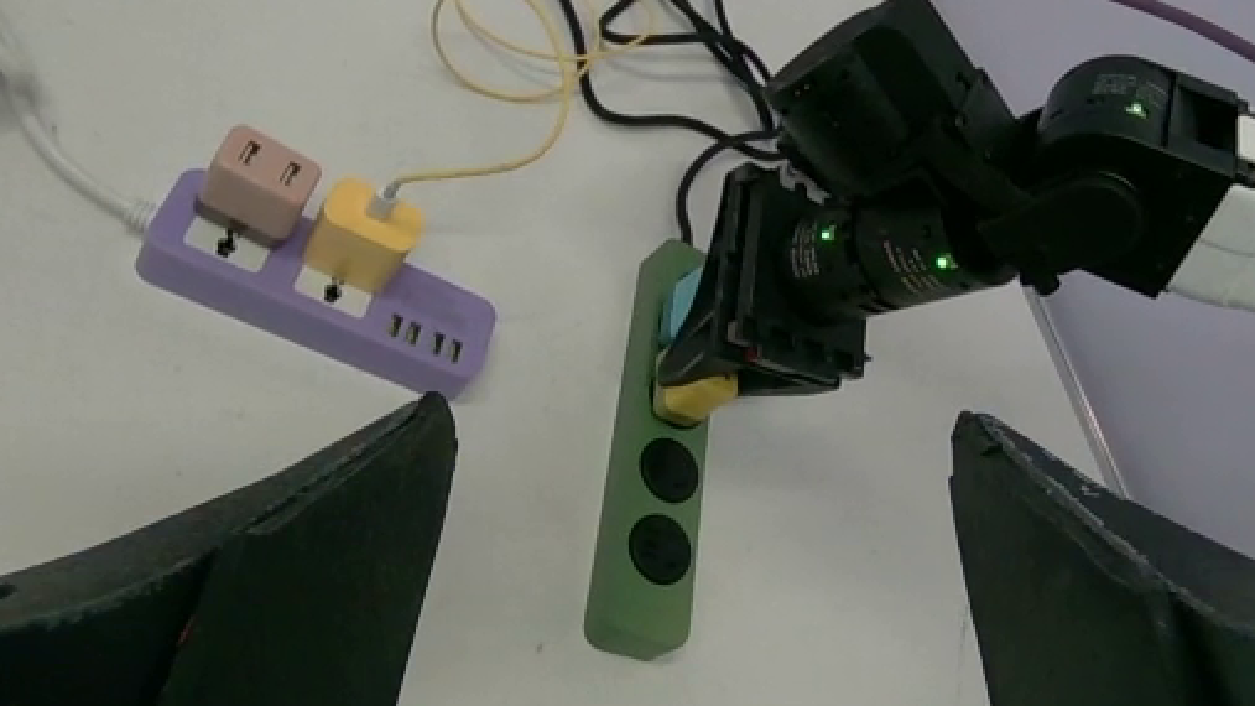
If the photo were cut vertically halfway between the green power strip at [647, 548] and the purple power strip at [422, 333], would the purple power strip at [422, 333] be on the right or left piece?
left

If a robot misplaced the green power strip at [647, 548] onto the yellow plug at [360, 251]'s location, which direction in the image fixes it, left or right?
right

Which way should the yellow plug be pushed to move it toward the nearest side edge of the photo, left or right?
left

